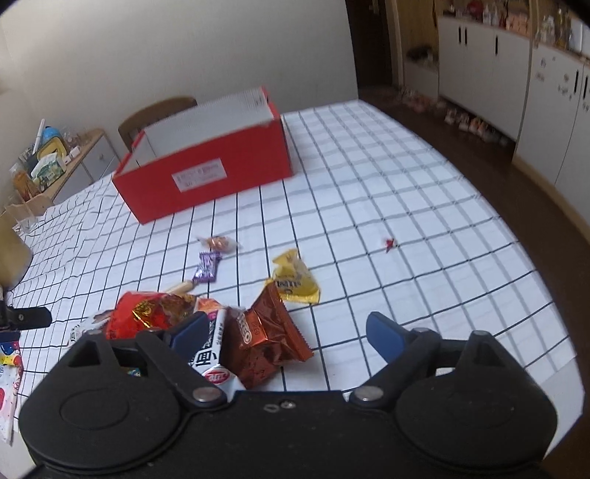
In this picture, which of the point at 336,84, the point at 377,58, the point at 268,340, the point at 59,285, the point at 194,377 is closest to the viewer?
the point at 194,377

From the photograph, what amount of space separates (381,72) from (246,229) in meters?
3.086

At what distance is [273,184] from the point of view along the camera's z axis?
425 mm

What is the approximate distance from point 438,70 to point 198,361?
8.919ft

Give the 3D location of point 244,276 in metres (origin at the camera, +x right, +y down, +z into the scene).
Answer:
(-0.052, 0.029, 0.316)

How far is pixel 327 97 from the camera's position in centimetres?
120.5

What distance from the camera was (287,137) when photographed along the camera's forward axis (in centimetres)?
52.6

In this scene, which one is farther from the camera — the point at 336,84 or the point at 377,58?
the point at 377,58

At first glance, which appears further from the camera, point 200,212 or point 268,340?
point 200,212

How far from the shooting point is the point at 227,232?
372mm

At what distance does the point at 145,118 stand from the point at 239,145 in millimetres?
1016

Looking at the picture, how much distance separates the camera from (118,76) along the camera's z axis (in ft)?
2.849

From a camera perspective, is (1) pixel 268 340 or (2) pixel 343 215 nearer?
(1) pixel 268 340

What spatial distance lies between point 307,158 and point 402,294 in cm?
29.9

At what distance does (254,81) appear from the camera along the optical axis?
107.8 cm

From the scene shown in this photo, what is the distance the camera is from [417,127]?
76.19 inches

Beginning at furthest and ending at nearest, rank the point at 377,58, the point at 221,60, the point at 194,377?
the point at 377,58 > the point at 221,60 > the point at 194,377

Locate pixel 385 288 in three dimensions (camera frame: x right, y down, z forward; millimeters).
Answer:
(99, 38, 269)

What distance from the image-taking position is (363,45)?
222.4 centimetres

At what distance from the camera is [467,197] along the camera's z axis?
12.88 inches

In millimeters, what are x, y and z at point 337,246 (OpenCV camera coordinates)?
(56, -6, 318)

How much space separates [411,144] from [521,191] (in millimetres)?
1538

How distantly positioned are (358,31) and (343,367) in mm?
3108
